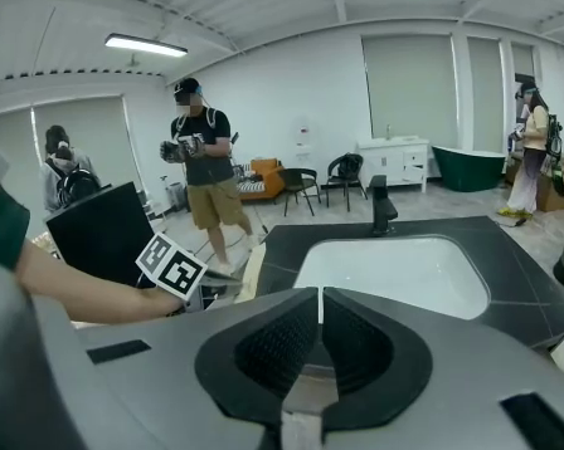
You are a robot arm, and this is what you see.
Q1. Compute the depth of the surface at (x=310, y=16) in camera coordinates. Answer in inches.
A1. 72.0 inches

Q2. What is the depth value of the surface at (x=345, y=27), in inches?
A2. 74.1 inches

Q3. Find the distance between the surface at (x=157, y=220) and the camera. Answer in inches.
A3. 127.5 inches

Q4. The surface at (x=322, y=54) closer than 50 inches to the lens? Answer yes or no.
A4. no

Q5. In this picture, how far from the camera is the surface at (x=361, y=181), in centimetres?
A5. 257.5 centimetres

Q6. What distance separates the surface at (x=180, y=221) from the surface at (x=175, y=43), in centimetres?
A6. 295.5 centimetres

